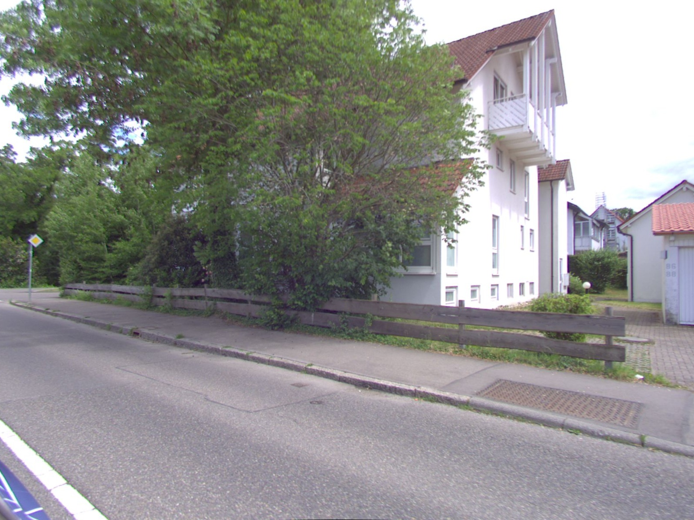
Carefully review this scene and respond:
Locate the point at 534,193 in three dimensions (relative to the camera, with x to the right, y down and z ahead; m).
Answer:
(9.94, -3.43, 23.08)

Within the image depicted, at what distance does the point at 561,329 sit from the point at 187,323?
8783mm

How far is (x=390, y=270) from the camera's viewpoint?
886cm

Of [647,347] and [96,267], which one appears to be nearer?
[647,347]

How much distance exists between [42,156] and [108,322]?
134 feet

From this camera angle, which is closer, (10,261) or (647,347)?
(647,347)

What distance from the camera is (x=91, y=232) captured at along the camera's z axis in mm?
21560

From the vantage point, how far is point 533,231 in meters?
22.8

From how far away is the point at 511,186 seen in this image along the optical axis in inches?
775

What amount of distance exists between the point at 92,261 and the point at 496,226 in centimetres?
1962

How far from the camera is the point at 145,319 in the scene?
1199 cm

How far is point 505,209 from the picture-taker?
18.4 m

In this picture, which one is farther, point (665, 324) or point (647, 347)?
point (665, 324)

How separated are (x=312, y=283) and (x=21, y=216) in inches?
1695

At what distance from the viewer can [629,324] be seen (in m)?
5.91

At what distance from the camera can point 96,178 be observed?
24197 millimetres

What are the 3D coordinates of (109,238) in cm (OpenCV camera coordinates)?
(-1287, -117, 2333)

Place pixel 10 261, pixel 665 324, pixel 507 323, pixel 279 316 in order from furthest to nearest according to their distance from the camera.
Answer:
pixel 10 261
pixel 665 324
pixel 279 316
pixel 507 323

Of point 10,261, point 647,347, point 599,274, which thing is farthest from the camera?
point 10,261

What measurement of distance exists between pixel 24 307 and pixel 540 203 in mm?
26062

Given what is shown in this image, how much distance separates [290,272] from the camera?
1035 centimetres

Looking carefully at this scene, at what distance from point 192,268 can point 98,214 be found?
9.11 meters

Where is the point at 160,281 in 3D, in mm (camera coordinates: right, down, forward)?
(-7092, 801, 16352)
